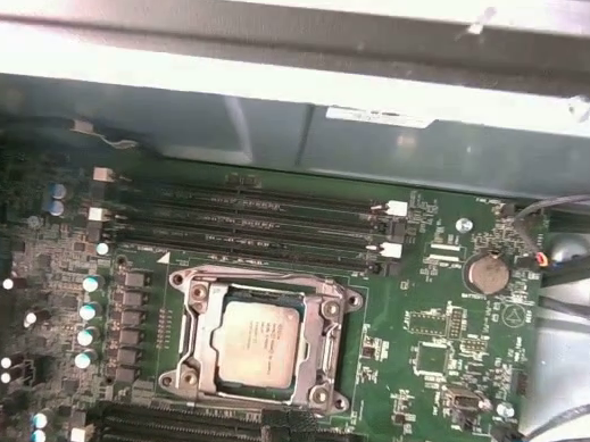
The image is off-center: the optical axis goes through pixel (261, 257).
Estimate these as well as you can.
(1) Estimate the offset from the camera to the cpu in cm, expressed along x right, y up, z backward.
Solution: (-0.3, -4.4, -23.6)
